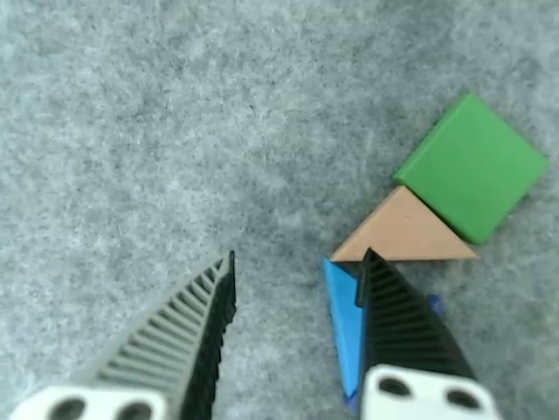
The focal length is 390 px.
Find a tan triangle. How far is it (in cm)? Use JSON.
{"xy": [404, 234], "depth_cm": 12.7}
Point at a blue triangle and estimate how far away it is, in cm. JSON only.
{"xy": [341, 323], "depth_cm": 13.2}
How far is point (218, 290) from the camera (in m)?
0.100
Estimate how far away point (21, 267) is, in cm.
14.0
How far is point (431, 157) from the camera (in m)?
0.125
